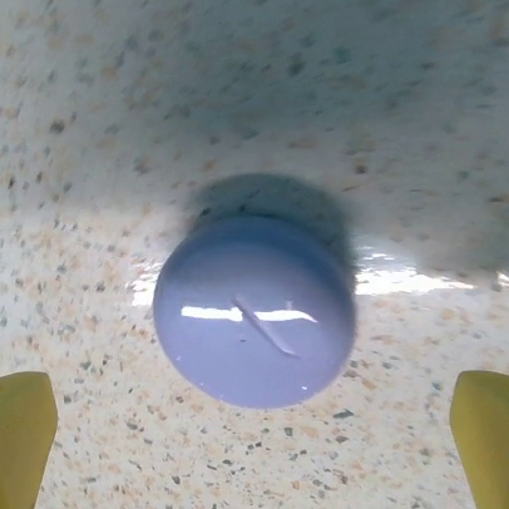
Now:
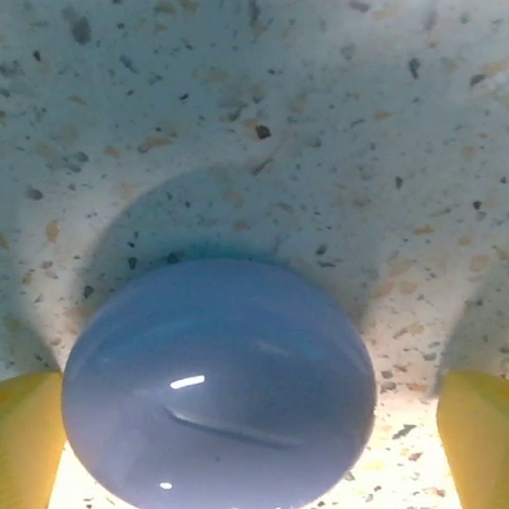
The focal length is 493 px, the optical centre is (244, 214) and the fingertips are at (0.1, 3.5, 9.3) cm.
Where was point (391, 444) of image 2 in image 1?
[330, 420]
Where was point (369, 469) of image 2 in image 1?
[305, 432]
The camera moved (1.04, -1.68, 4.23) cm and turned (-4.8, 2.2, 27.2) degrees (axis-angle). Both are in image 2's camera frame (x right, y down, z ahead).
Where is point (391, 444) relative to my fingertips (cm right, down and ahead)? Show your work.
In image 1: (330, 420)
Lens distortion: small
With the camera's turn undone = (330, 420) rotated by (4.8, -2.2, -27.2) degrees = (381, 318)
Disparity in y = 318 - 444 = -126 px
Pixels from centre = 318 - 214 = 104 px
Depth = (focal length * move down - pixels from centre * move ahead) / disparity = (493 * (-1.68) - 104 * 4.23) / (-126) = (-828.24 - 439.92) / (-126) = -1268.16 / (-126) = 10.1 cm
Right of the camera = (x - centre x) * depth / focal length = (391 - 244) * 10.1 / 493 = 3.0 cm
Down from the camera = (y - centre y) * depth / focal length = (444 - 214) * 10.1 / 493 = 4.7 cm
Offset = (right, down, depth) - fingertips = (3.0, 4.7, 10.1) - (0.1, 3.5, 9.3) = (2.9, 1.2, 0.8) cm
Would the fingertips close on that exact spot? maybe
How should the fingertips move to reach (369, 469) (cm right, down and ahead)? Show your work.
In image 1: (305, 432)
Lens distortion: small
With the camera's turn undone = (305, 432) rotated by (4.8, -2.2, -27.2) degrees = (365, 339)
Disparity in y = 339 - 469 = -130 px
Pixels from centre = 339 - 214 = 125 px
Depth = (focal length * move down - pixels from centre * move ahead) / disparity = (493 * (-1.68) - 125 * 4.23) / (-130) = (-828.24 - 528.75) / (-130) = -1356.99 / (-130) = 10.4 cm
Right of the camera = (x - centre x) * depth / focal length = (369 - 244) * 10.4 / 493 = 2.6 cm
Down from the camera = (y - centre y) * depth / focal length = (469 - 214) * 10.4 / 493 = 5.4 cm
Offset = (right, down, depth) - fingertips = (2.6, 5.4, 10.4) - (0.1, 3.5, 9.3) = (2.5, 1.9, 1.1) cm
Would the fingertips close on that exact spot? no
